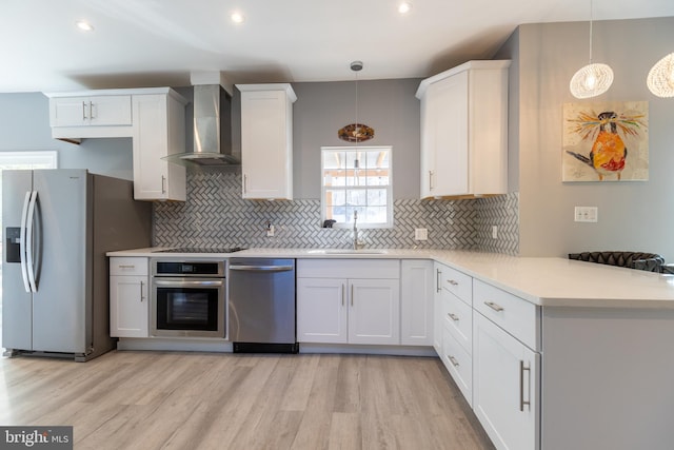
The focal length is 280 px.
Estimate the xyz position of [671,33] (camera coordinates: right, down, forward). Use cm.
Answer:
(249, -143, 209)

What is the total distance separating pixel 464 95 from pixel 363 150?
1130 mm

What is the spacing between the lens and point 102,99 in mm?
2920

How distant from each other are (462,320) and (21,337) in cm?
368

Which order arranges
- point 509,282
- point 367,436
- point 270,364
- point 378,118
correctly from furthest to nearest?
point 378,118
point 270,364
point 367,436
point 509,282

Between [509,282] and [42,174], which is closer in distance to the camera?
[509,282]

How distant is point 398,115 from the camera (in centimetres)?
307

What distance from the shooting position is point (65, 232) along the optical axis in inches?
95.8

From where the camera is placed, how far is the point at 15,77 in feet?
9.75

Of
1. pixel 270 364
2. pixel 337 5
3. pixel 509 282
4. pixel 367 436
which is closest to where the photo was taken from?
pixel 509 282

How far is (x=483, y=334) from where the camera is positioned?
1495 mm

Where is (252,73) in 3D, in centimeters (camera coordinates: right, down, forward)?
(-89, -158, 292)

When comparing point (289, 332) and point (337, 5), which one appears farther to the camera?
point (289, 332)

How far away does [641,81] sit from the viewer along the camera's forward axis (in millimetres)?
2092

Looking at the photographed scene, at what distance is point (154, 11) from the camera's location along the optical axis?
2078 mm

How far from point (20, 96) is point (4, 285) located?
239 cm

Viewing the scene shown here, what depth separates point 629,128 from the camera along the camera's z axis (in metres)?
2.08

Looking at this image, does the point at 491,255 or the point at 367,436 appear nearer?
the point at 367,436

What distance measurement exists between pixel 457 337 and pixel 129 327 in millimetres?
2864

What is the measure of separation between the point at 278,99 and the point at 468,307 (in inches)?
99.1

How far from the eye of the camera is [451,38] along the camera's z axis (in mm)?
2377

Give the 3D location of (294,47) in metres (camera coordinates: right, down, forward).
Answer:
(-0.38, -1.59, 2.51)

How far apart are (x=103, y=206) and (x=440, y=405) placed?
325 centimetres
